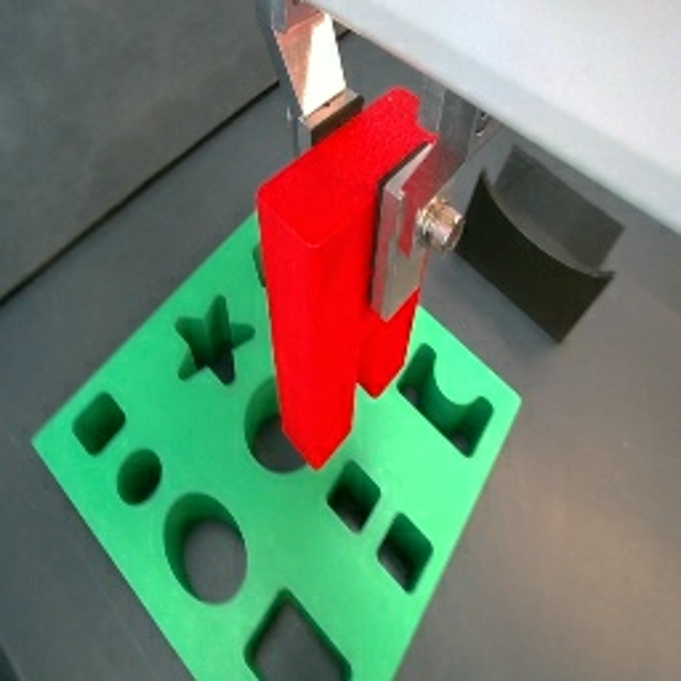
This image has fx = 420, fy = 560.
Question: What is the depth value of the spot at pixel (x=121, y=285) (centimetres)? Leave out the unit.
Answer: 36.2

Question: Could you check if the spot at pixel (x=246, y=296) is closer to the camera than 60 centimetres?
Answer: yep

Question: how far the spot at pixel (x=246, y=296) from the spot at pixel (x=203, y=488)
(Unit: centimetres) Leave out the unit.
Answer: 10.9

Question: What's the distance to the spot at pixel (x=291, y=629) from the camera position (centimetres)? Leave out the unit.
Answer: 27.0

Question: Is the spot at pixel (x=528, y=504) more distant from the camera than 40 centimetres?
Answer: nope

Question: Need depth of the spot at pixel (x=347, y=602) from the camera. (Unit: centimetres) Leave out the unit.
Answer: 23.5

